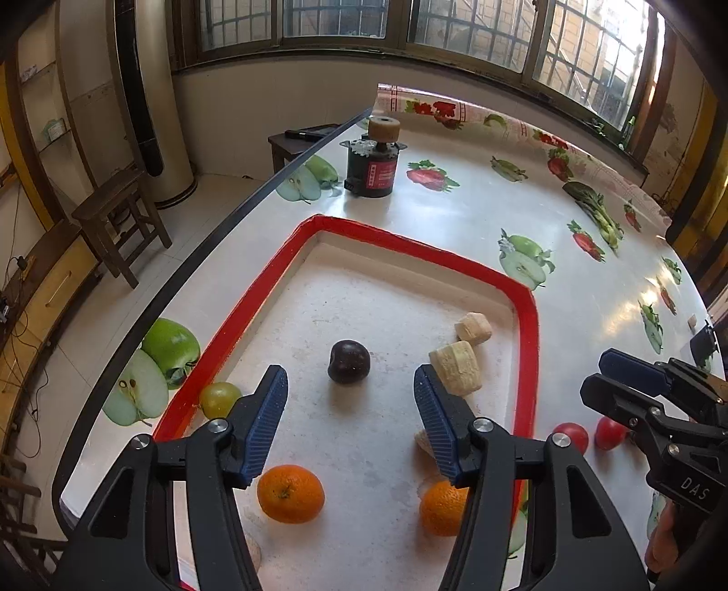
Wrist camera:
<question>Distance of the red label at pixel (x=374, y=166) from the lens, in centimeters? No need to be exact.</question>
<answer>28</answer>
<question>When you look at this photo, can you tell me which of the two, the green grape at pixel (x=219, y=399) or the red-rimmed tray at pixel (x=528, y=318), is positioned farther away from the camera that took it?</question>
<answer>red-rimmed tray</answer>
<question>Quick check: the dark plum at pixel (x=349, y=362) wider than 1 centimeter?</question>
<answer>yes</answer>
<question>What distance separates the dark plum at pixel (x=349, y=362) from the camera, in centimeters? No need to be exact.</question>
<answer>17</answer>
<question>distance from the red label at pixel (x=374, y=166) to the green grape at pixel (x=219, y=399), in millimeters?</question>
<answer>265</answer>
